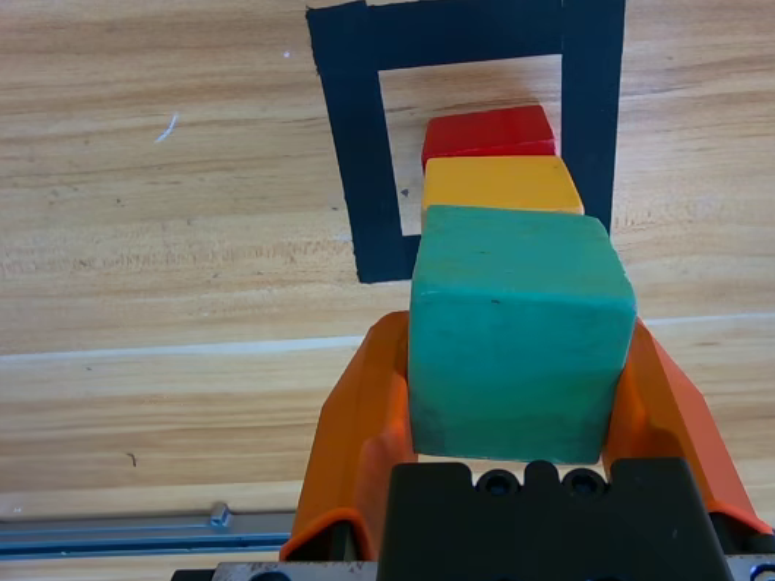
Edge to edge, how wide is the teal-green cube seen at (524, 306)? Just about 3.9 cm.
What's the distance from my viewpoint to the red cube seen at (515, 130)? The red cube seen at (515, 130) sits about 17.8 cm away.
